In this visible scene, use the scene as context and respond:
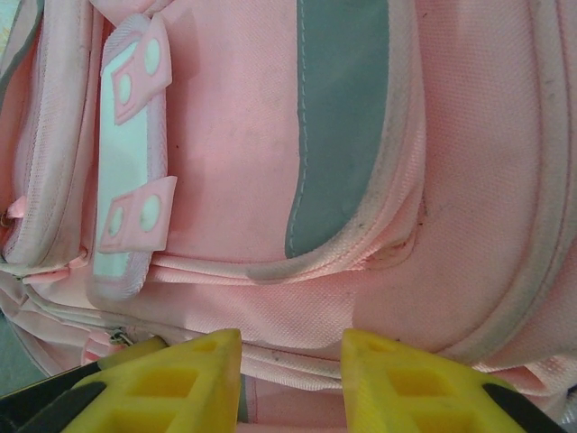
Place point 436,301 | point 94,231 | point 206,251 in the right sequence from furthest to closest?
point 94,231 → point 206,251 → point 436,301

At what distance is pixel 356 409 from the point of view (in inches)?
2.96

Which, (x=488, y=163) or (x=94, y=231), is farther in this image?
(x=94, y=231)

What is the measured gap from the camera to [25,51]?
0.781ft

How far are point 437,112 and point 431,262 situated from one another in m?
0.036

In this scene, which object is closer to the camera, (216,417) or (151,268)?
(216,417)

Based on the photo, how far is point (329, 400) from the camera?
0.112m

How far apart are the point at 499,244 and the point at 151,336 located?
14.5 cm

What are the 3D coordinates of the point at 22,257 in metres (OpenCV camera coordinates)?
(-0.141, 0.023, 0.183)

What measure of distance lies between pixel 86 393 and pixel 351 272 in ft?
0.211

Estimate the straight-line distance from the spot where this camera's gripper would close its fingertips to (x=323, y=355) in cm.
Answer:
1.4

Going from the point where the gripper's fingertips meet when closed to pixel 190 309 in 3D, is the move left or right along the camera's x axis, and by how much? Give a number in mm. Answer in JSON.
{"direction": "left", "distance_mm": 39}

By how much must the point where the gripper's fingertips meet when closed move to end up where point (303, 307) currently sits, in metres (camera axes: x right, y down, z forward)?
(0.003, -0.008, 0.009)

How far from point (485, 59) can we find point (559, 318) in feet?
0.195

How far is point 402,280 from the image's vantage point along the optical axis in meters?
0.090

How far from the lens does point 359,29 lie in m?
0.084

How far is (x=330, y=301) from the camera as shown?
9.8cm

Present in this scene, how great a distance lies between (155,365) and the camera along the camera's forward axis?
71 mm

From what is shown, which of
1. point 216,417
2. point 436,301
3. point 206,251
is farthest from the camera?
point 206,251

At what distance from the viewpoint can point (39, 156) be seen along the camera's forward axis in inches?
7.20

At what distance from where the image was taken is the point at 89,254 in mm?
193

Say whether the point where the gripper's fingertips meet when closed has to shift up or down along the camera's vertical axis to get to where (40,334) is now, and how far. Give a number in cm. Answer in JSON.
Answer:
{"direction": "down", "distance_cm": 4.5}

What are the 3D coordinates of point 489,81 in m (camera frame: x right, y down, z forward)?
(0.045, -0.030, 0.079)

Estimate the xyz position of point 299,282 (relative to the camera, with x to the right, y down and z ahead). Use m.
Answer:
(0.002, 0.020, 0.102)

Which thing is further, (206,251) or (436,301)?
(206,251)

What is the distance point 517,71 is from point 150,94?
4.52 inches

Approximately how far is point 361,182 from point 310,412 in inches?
3.19
